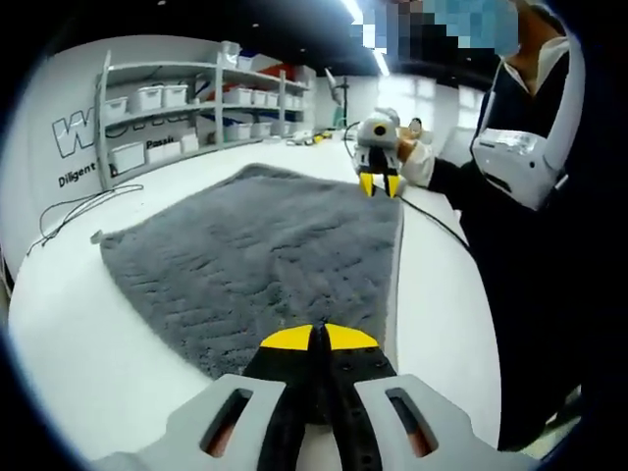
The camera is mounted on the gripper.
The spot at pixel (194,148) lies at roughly 86.2 inches from the camera.
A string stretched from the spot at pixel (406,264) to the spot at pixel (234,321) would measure 6.2 inches.
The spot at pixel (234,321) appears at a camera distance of 4.6 inches.
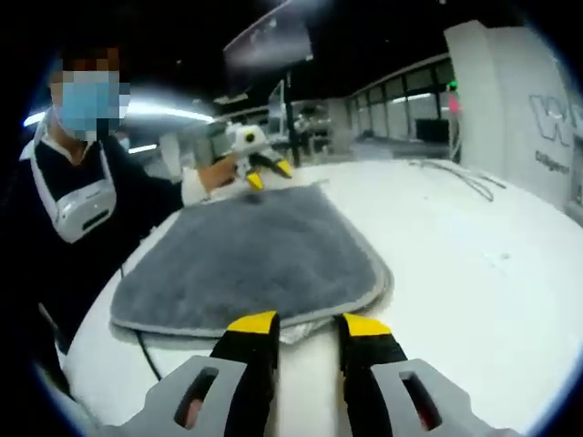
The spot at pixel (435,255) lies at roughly 7.0 inches from the camera.
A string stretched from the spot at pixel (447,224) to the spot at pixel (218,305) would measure 12.3 inches.
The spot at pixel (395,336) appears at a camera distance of 4.3 inches.
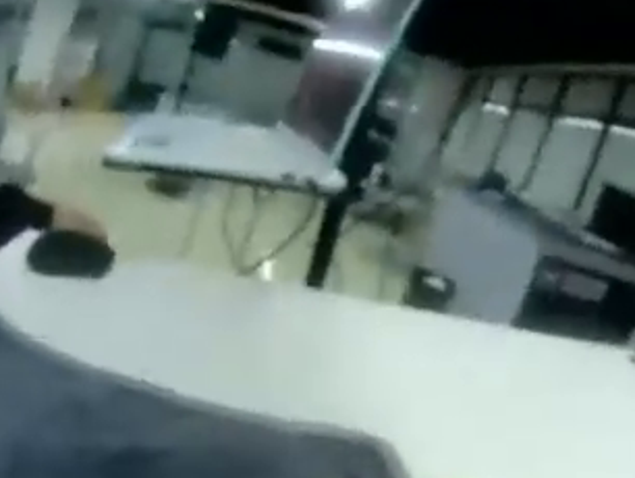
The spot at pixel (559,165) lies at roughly 156.0 inches from the camera.
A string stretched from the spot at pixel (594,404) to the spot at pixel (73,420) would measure 20.3 inches.
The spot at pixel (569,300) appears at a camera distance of 76.4 inches.
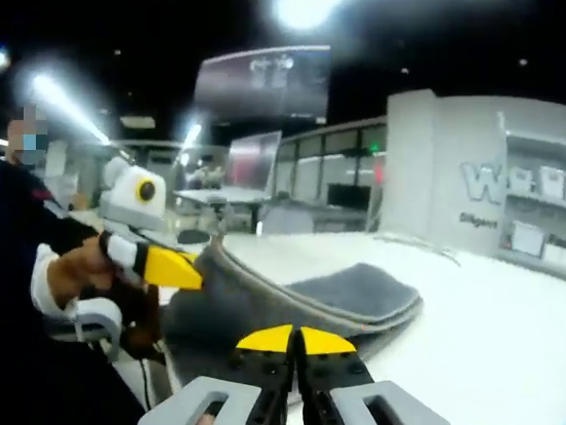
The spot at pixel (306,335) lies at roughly 3.7 inches from the camera.
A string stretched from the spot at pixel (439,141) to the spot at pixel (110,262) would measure 127.2 inches.
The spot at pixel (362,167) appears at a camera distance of 152.9 inches.
